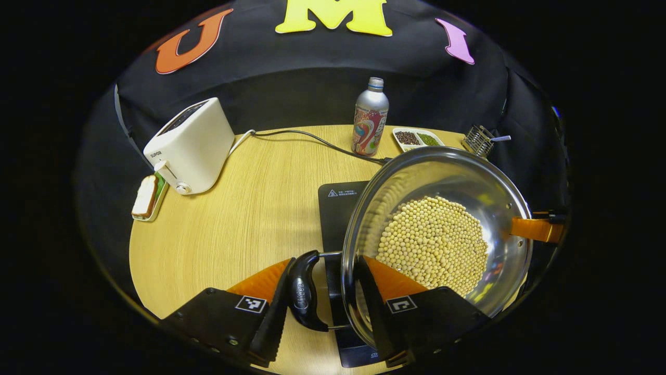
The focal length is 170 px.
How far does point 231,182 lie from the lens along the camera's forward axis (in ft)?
1.032

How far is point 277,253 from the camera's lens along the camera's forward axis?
0.234 meters

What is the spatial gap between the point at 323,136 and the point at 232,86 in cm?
34.4

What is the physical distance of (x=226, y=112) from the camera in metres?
0.398

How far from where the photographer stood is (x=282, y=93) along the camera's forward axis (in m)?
0.401

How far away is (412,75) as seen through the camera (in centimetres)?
37.8

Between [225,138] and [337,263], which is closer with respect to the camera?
[337,263]

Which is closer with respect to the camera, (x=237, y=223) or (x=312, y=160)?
(x=237, y=223)

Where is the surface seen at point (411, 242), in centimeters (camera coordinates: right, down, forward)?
(10.2, 7.7, 18.7)

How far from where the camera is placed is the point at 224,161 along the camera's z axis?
1.128ft

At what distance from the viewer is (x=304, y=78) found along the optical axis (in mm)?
373

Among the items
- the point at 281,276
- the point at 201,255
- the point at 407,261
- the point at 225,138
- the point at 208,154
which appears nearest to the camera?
the point at 281,276

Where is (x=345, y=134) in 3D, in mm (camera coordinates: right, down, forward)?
(35, -173, 432)

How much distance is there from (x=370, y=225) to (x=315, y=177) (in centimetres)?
18.7

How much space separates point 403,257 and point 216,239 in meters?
0.302

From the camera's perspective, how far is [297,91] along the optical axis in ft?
1.333

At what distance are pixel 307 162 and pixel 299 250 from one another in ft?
0.686

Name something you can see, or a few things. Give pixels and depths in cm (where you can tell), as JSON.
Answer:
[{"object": "black induction cooktop", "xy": [338, 208]}, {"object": "counter", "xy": [250, 208], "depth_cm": 27.8}]
